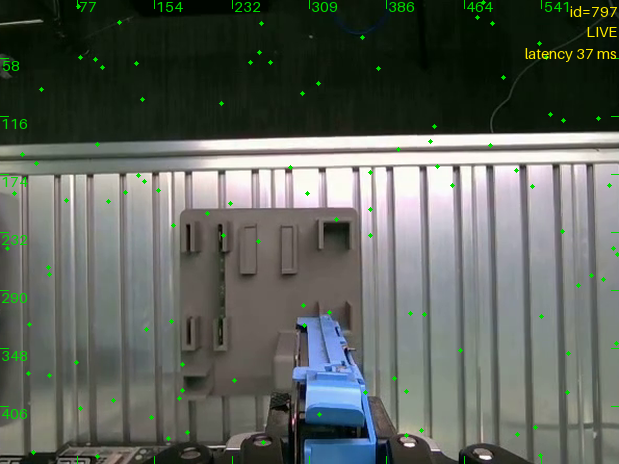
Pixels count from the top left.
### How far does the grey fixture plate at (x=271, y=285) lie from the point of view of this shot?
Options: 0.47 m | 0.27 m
0.47 m

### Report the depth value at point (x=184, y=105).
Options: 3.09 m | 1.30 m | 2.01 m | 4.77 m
1.30 m

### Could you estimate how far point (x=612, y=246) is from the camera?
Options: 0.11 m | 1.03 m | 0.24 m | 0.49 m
0.49 m

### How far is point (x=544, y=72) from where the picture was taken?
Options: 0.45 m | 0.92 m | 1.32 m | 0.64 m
1.32 m

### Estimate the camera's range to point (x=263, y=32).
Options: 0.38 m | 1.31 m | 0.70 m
1.31 m

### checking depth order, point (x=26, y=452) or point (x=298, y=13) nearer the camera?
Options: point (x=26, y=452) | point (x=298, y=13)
point (x=26, y=452)

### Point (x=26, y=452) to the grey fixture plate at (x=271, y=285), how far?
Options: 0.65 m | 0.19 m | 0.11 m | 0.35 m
0.35 m

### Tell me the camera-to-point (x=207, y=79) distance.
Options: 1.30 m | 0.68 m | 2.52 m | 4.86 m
1.30 m

